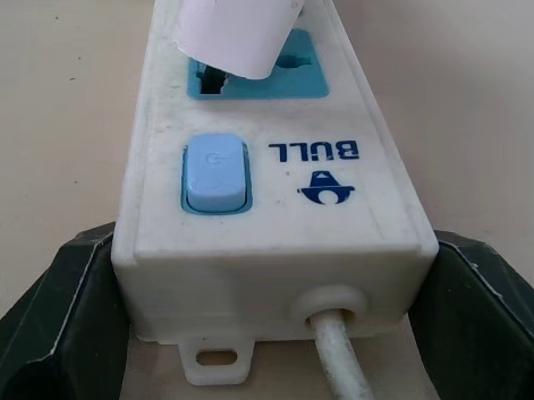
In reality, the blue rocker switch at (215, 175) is 1 cm wide.
